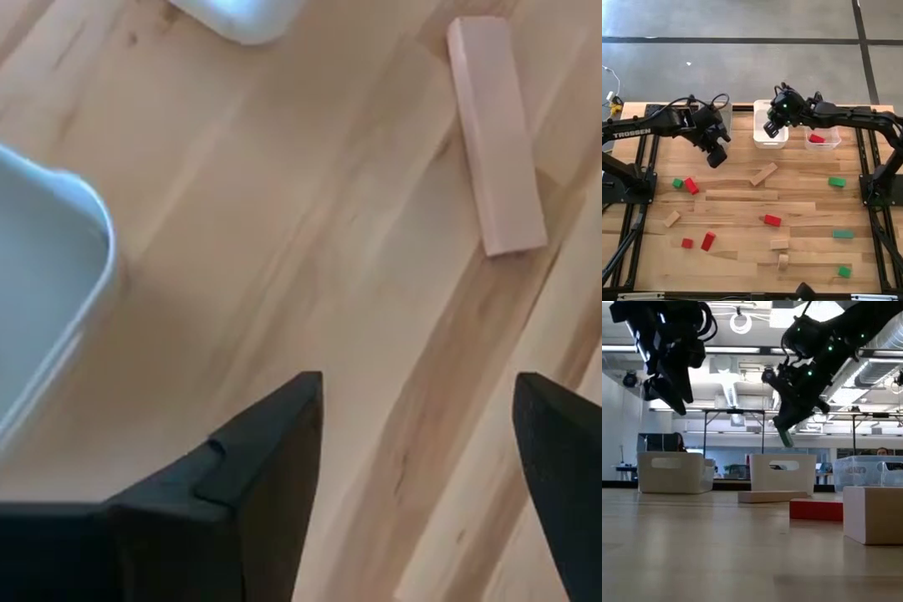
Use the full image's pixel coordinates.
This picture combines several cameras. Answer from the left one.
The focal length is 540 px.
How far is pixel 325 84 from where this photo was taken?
265mm

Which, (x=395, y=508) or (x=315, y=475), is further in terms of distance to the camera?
(x=395, y=508)

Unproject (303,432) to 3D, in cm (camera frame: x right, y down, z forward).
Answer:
(0.1, 2.0, 8.4)

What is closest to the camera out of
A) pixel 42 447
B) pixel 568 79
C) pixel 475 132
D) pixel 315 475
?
pixel 315 475

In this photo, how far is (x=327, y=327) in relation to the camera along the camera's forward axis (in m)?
0.26

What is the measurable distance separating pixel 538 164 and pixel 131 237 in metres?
0.21

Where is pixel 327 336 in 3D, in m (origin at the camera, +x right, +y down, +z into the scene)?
(0.013, 0.017, 0.258)

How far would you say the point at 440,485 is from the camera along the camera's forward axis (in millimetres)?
260

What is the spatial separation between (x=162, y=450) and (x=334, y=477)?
0.08 meters

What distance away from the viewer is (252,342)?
25.3cm

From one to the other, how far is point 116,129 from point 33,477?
5.94 inches

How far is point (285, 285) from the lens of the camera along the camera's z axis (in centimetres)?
25.7

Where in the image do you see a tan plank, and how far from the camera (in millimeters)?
(497, 136), 262 millimeters

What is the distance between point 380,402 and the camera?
259mm

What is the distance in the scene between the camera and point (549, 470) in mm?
85

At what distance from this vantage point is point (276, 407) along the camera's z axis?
0.09m

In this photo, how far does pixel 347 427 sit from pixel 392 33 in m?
0.20

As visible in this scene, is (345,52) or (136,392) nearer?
(136,392)
